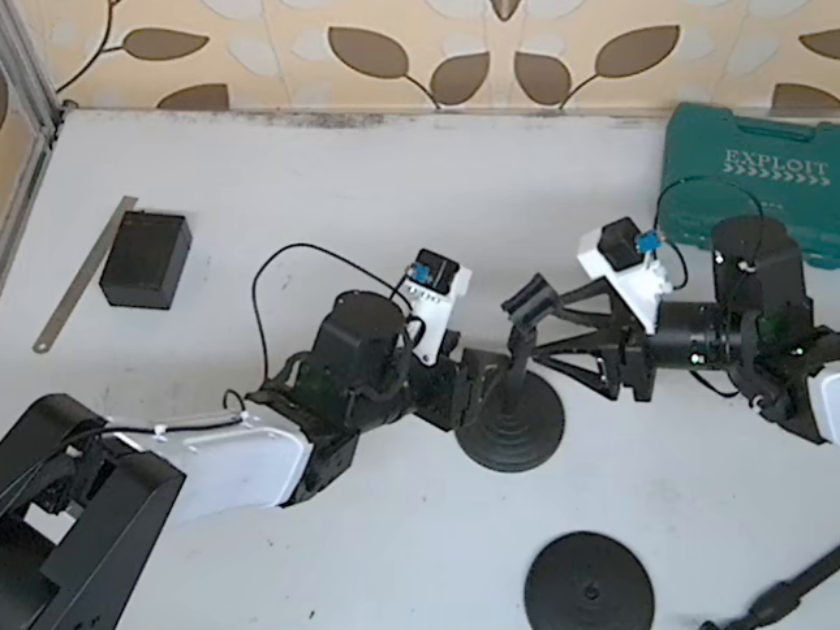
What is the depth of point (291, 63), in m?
1.207
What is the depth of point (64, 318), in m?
1.042
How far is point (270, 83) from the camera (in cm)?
123.2
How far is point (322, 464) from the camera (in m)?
0.692
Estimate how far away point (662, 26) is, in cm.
116.0
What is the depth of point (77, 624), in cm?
45.9
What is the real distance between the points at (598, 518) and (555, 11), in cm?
57.7
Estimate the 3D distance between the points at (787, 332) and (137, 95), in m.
0.865
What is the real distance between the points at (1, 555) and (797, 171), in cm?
91.1
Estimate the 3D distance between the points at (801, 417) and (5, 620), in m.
0.517
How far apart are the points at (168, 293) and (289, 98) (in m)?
0.330
